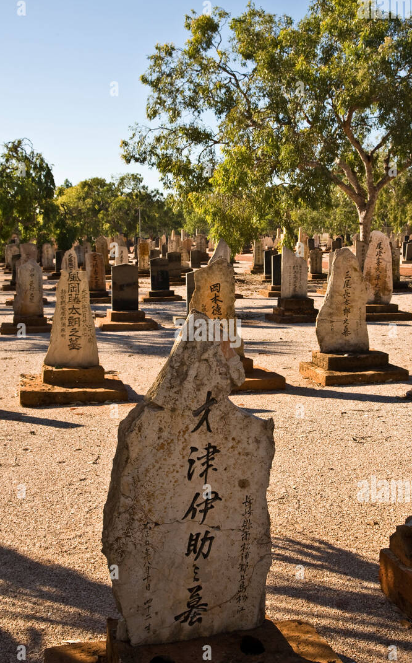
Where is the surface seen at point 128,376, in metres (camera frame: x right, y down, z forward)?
(-1.18, 0.69, 10.62)

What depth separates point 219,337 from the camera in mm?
3033

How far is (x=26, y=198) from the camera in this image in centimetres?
2662

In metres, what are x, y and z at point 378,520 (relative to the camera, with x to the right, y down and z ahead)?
(1.29, 1.41, 5.12)

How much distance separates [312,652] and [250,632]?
1.21ft

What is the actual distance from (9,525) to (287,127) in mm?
16673

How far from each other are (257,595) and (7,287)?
77.2 feet

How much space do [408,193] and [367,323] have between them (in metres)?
6.36

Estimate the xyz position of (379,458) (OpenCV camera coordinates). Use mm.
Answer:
(1611, 1181, 6410)

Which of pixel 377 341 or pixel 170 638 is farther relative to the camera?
pixel 377 341

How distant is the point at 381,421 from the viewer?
7.84 metres

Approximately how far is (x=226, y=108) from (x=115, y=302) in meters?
10.2

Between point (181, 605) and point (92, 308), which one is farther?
point (92, 308)

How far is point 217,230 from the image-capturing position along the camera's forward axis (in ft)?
72.1

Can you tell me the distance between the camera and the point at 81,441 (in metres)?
7.08

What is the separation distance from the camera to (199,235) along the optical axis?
45.1 m

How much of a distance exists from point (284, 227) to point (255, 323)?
16.3 feet

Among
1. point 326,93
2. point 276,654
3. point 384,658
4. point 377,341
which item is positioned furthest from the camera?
point 326,93

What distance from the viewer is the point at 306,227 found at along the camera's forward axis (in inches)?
1925

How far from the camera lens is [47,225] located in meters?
29.9

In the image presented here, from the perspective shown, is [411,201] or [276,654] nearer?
[276,654]

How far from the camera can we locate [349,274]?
34.5 feet

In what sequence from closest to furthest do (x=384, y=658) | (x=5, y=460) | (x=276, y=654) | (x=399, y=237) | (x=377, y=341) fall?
1. (x=276, y=654)
2. (x=384, y=658)
3. (x=5, y=460)
4. (x=377, y=341)
5. (x=399, y=237)
